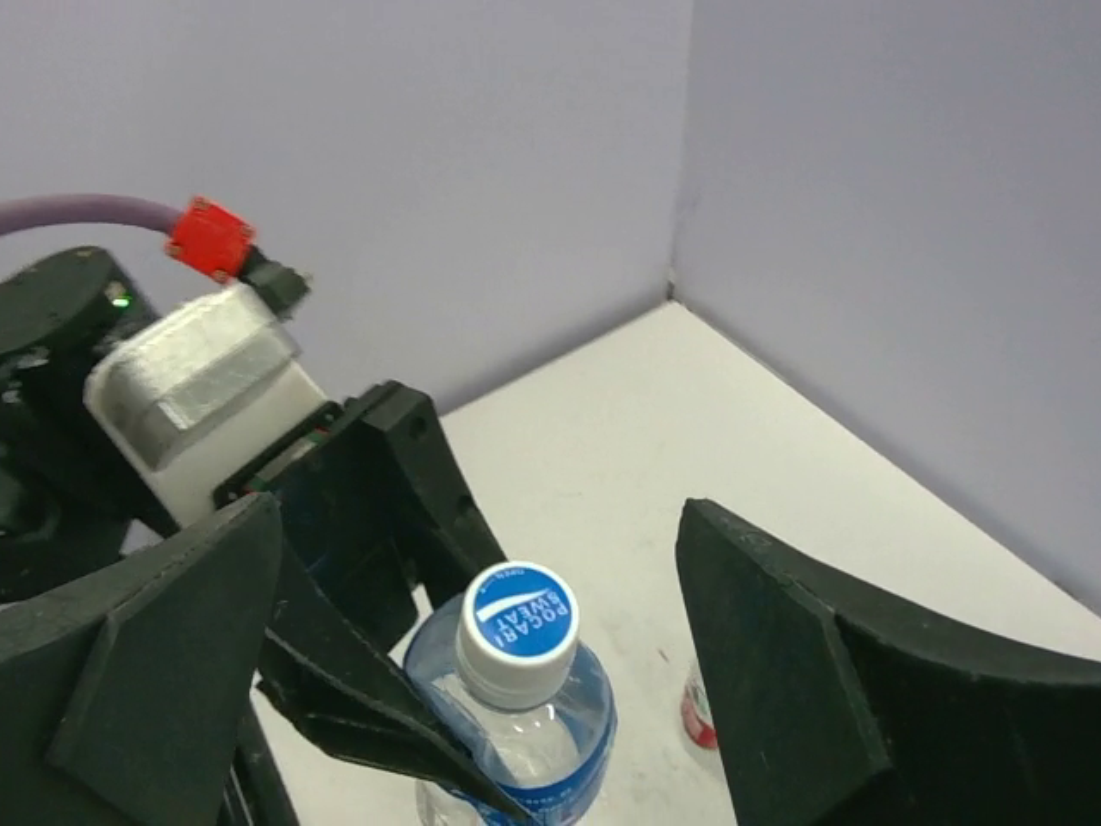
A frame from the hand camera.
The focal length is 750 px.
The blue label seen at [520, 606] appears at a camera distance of 18.8 centimetres.
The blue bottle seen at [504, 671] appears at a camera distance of 18.2 centimetres.
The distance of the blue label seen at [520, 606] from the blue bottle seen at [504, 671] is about 1.6 centimetres.
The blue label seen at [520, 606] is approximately 2.4 centimetres in width.
